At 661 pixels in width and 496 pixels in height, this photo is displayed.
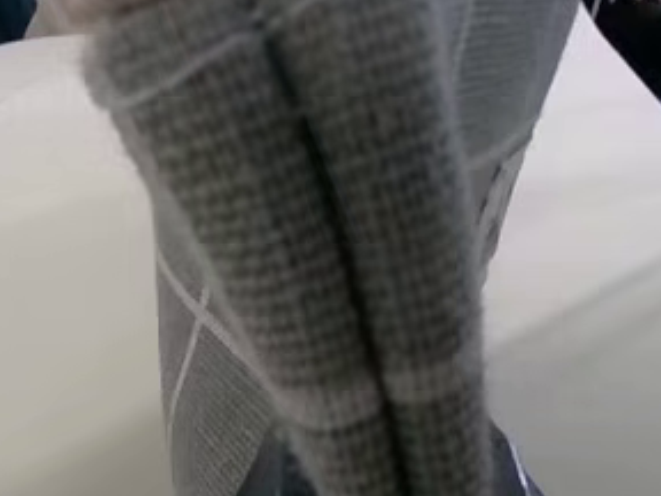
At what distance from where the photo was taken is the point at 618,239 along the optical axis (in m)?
0.33

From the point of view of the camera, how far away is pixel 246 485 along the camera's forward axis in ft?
0.24

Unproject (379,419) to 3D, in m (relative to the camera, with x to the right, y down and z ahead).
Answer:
(0.003, 0.012, 0.060)

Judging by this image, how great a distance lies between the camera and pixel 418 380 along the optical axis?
0.06 m

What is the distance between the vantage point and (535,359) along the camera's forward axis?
0.830 ft

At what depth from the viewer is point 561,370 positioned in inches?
9.74

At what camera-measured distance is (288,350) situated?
0.200 ft

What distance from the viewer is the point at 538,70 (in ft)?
0.42

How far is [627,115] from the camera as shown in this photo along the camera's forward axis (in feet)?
1.55

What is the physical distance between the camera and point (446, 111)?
0.214 ft
